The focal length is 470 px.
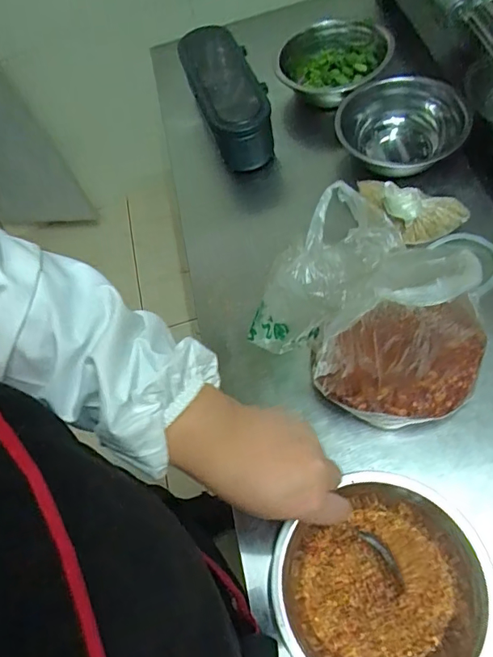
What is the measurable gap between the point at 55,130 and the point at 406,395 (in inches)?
54.30

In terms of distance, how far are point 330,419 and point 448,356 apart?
13.6cm

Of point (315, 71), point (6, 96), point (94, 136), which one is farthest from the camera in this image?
point (94, 136)

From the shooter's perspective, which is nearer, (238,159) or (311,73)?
(238,159)

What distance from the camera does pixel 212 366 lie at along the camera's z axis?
0.357m

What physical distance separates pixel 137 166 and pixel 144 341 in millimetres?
1401

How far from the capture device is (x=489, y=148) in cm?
59.8

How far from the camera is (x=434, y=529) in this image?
43.8cm

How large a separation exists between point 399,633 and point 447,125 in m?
0.583

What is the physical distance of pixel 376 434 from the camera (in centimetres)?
48.8

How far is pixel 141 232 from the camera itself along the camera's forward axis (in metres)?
1.733

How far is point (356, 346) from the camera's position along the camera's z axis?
397 mm

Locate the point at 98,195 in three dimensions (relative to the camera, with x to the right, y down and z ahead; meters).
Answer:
(-0.529, -0.474, 1.692)

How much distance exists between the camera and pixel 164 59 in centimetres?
85.9

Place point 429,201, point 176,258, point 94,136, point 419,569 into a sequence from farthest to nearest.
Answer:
point 176,258 → point 94,136 → point 429,201 → point 419,569

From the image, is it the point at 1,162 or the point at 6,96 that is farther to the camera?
the point at 1,162

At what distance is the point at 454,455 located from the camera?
0.470 m

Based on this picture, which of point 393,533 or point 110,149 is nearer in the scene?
point 393,533

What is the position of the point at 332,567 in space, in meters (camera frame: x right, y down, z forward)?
(0.078, 0.216, 0.427)

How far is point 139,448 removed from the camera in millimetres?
282

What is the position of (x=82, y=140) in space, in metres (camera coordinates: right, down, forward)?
(-0.513, -0.586, 1.479)

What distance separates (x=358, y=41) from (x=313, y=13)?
0.243 meters

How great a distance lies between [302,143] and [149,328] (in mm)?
521
